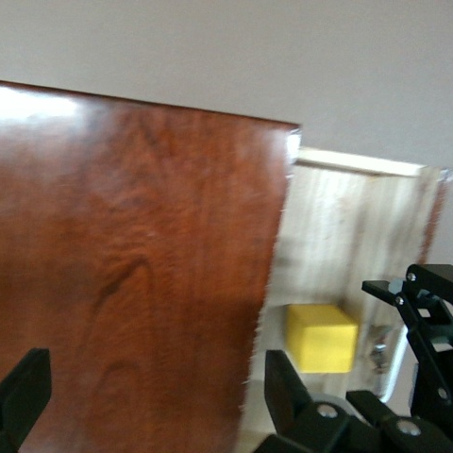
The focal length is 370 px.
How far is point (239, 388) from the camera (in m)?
0.301
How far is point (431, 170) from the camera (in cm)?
29.7
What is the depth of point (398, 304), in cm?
28.4
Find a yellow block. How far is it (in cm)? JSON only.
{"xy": [321, 332], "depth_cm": 33.3}
